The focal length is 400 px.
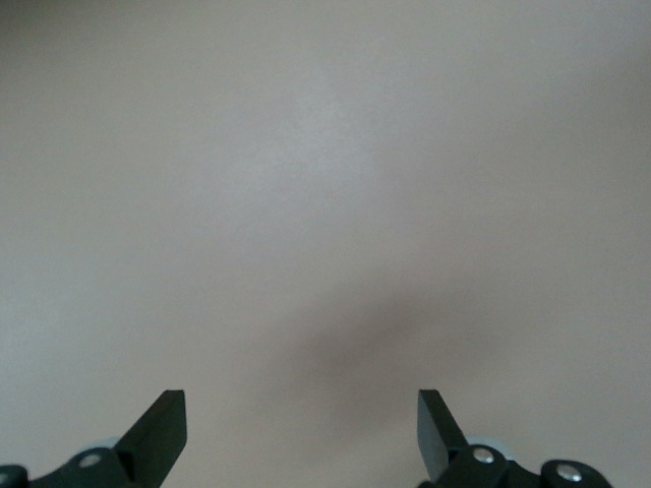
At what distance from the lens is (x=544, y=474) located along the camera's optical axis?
0.323ft

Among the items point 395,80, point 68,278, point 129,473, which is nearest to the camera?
point 129,473

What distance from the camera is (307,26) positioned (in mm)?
437

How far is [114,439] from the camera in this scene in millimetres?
448

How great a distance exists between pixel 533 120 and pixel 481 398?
0.326 m

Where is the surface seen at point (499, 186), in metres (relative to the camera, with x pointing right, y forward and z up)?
(0.194, 0.445, 0.070)

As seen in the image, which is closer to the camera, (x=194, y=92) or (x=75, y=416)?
(x=194, y=92)

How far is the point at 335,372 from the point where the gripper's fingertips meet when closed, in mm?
319

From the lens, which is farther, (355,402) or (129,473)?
(355,402)

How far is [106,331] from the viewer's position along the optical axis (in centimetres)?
47.6

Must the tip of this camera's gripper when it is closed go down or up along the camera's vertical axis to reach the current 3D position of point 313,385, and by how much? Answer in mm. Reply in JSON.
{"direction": "down", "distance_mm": 103}

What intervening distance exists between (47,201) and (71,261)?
0.076 metres

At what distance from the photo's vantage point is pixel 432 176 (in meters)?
0.447

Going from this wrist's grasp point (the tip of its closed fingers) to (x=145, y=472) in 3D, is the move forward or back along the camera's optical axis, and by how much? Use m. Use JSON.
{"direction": "back", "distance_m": 0.046}

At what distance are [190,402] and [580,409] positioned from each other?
466mm

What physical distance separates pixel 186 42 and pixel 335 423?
47.8 cm

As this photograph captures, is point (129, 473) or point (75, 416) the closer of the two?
point (129, 473)

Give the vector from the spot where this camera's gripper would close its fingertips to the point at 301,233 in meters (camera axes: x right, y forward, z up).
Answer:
(-0.021, 0.294, 0.080)

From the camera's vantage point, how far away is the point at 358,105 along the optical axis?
0.443 metres

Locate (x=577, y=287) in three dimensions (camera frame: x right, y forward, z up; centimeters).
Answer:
(28.7, 45.1, -4.5)

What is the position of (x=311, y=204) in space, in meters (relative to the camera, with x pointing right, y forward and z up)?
(-0.019, 0.455, 0.050)

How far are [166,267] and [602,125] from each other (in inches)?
20.63

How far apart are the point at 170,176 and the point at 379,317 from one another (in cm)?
29.5

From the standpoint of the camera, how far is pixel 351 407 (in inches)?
18.65

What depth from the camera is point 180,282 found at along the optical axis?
468 mm

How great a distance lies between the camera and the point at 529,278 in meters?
0.453

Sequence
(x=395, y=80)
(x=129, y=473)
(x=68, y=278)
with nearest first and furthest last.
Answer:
(x=129, y=473) < (x=395, y=80) < (x=68, y=278)
